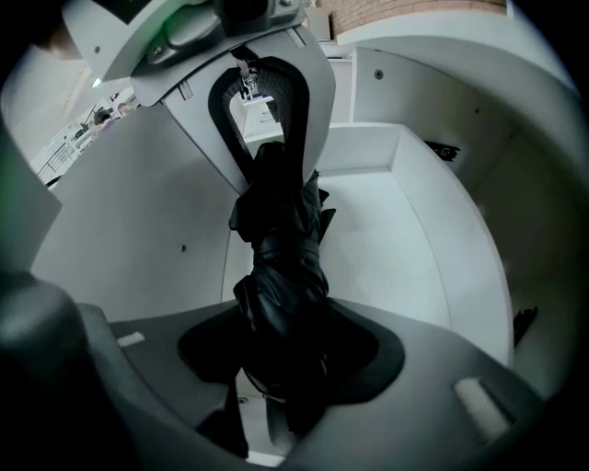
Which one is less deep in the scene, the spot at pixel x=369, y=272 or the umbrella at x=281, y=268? the umbrella at x=281, y=268
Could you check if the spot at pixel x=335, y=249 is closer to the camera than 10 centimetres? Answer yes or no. no
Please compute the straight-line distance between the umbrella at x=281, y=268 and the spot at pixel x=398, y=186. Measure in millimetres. 243 millimetres
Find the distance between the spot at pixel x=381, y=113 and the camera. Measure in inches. 6.2 inches
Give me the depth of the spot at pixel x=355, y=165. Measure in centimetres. 22.1 centimetres
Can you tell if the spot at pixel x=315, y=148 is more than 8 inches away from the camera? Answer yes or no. no
